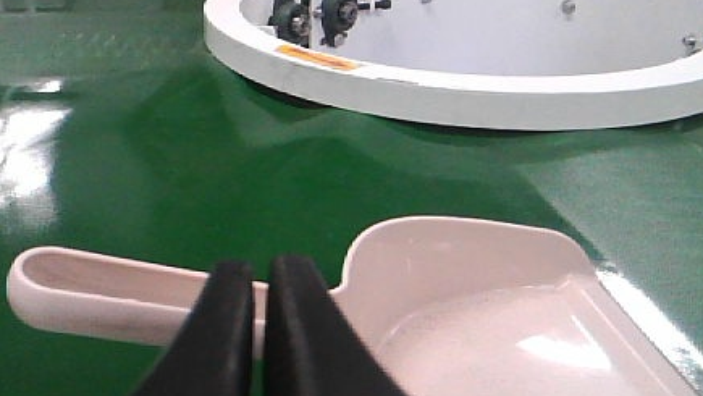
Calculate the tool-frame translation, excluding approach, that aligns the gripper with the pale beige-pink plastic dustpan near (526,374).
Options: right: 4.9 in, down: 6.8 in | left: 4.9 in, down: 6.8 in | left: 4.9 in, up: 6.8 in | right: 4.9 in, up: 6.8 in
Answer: right: 4.9 in, down: 6.8 in
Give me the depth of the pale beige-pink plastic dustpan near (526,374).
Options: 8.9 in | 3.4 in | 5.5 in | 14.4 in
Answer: 14.4 in
